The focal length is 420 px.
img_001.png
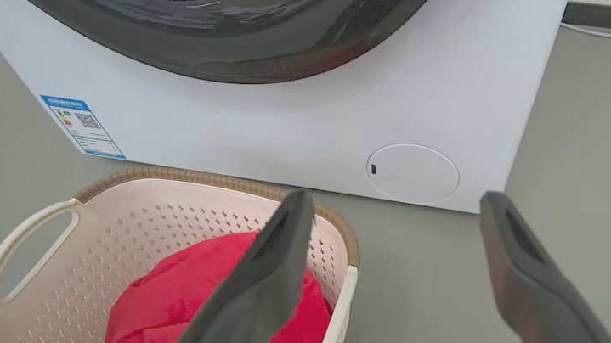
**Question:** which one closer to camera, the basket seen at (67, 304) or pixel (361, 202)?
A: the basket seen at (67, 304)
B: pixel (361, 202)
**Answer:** A

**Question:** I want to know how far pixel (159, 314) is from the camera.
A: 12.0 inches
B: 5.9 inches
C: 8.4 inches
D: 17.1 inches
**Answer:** D

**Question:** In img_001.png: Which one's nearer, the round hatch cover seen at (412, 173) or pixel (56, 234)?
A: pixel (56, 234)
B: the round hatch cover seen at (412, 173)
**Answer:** B

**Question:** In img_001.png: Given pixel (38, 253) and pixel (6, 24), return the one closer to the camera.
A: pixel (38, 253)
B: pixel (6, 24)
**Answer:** B

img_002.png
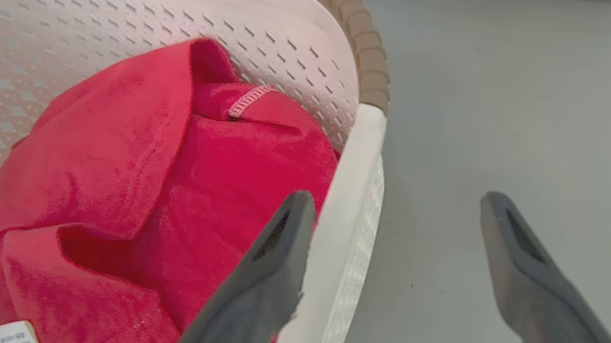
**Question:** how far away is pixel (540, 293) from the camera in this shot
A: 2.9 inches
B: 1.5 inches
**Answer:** A

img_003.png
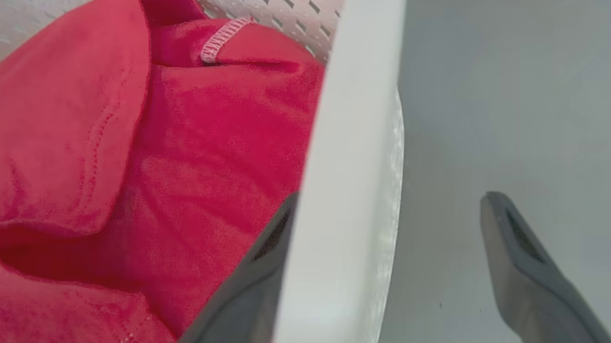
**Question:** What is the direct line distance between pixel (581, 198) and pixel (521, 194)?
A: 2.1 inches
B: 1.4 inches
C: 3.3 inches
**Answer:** B

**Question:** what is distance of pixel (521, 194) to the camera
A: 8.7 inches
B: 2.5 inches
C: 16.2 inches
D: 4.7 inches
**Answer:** A

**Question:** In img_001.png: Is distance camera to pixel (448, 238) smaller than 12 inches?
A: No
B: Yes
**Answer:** A

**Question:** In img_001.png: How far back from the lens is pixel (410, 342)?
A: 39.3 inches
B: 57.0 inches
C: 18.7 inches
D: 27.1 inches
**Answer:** C

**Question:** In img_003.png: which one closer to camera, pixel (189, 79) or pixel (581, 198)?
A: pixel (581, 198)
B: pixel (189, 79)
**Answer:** B

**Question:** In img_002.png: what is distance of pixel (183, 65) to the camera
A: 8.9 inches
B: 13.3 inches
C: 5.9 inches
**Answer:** A

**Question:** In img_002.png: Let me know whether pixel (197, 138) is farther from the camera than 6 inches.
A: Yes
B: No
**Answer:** A

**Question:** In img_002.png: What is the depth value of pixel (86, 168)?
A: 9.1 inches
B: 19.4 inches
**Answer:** A

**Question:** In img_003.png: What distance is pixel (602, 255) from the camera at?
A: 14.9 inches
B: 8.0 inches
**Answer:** B

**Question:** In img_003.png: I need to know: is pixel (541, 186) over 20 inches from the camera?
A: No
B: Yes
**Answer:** A

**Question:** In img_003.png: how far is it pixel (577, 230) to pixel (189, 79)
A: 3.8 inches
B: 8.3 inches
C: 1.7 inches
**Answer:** B

